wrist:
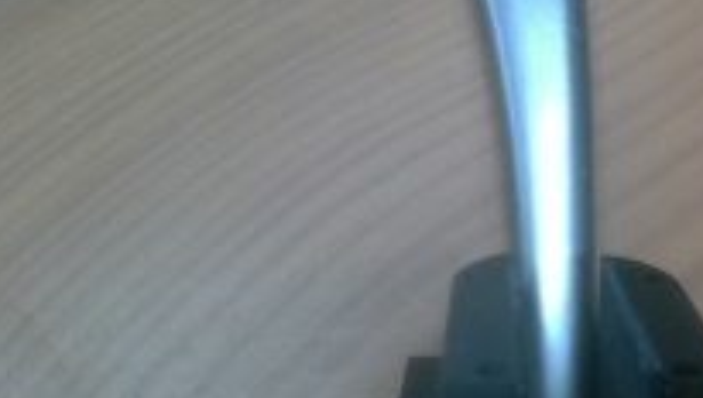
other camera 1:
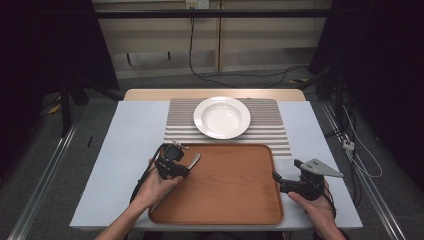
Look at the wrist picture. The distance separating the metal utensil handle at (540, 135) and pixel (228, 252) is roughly 5.0 cm.
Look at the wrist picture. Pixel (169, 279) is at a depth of 11.7 cm.
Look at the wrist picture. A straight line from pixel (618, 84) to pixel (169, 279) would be 7.8 cm long.
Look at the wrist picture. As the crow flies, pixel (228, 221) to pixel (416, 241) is 2.9 cm.
